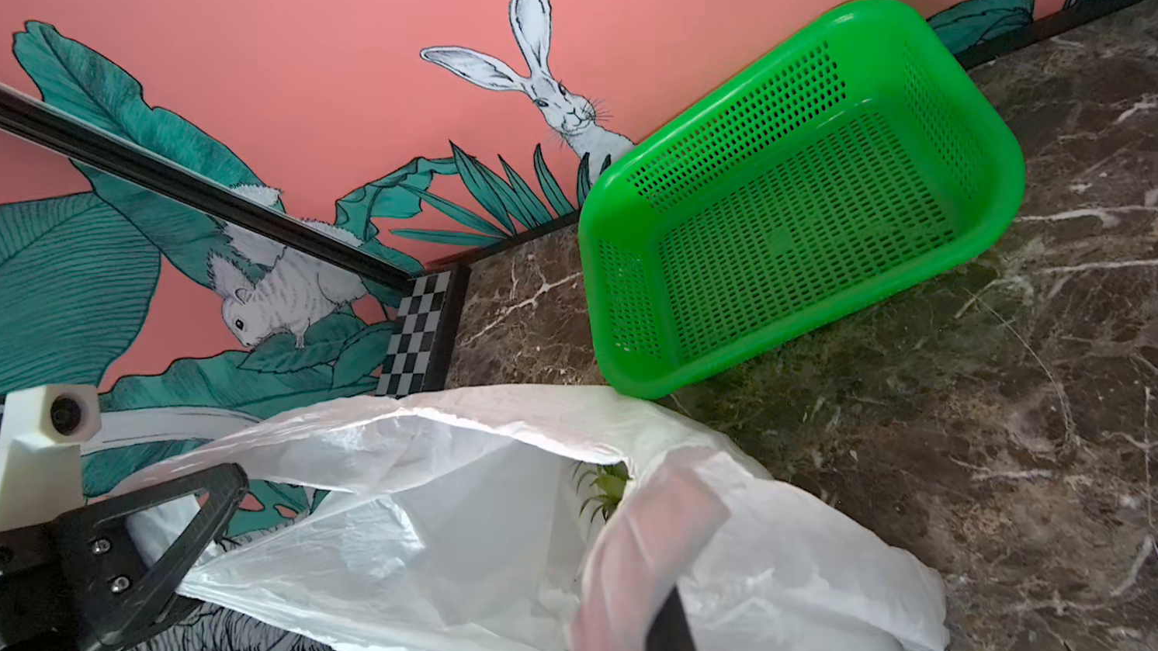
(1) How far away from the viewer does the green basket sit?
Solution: 536 millimetres.
